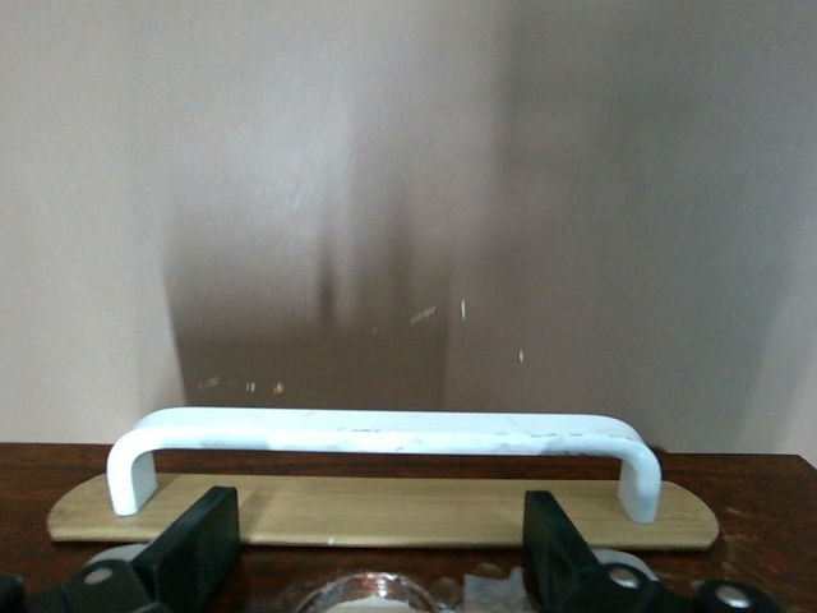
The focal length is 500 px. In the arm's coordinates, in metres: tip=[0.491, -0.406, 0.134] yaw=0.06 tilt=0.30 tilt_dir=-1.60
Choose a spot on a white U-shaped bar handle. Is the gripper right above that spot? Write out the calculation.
White U-shaped bar handle: at (383, 433)
Where the gripper would land: (400, 326)
Offset right in the image ≈ 0.001 m
Offset up in the image ≈ 0.025 m (as if seen from straight overhead; perspective puts the point's pixel below the landing spot)
Image right, in the arm's axes = (cos(yaw), sin(yaw)) = (cos(0.06), sin(0.06)) = (0.998, 0.060)
Image up, in the arm's axes = (-sin(yaw), cos(yaw)) = (-0.060, 0.998)
Move = offset right · image right + offset up · image up = 0.001 · (0.998, 0.060) + 0.025 · (-0.060, 0.998) = (-0.001, 0.025) m
Goal = tip + move = (0.491, -0.406) + (-0.001, 0.025) = (0.490, -0.381) m
Distance to move = √((-0.001)² + 0.025²) = 0.025 m
Lined up (within 0.02 m)? 0.025 ≥ 0.02, so no
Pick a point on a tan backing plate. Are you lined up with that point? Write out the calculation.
Tan backing plate: at (383, 508)
Where the gripper would land: (400, 326)
Offset right in the image ≈ -0.001 m
Offset up in the image ≈ -0.012 m
Image right, in the arm's axes = (cos(yaw), sin(yaw)) = (cos(0.06), sin(0.06)) = (0.998, 0.060)
Image up, in the arm's axes = (-sin(yaw), cos(yaw)) = (-0.060, 0.998)
Move = offset right · image right + offset up · image up = -0.001 · (0.998, 0.060) + (-0.012) · (-0.060, 0.998) = (0.000, -0.012) m
Goal = tip + move = (0.491, -0.406) + (0.000, -0.012) = (0.491, -0.418) m
Distance to move = √(0.000² + (-0.012)²) = 0.012 m
Lined up (within 0.02 m)? 0.012 < 0.02, so yes
